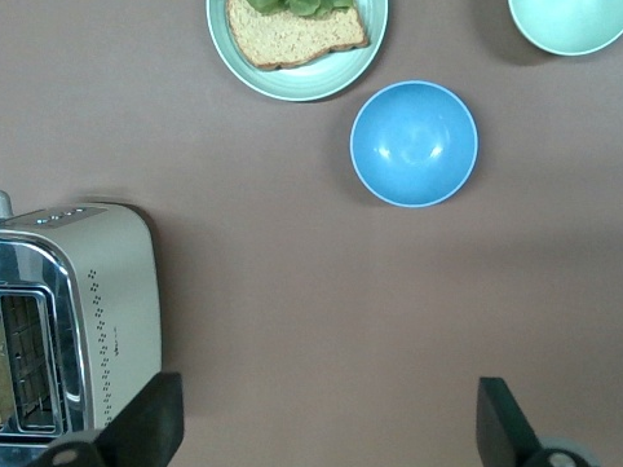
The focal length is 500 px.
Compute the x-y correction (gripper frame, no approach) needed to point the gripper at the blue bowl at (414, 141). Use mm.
69 millimeters to the right; 110 millimeters up.
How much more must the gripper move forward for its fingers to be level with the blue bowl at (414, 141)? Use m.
0.423 meters.
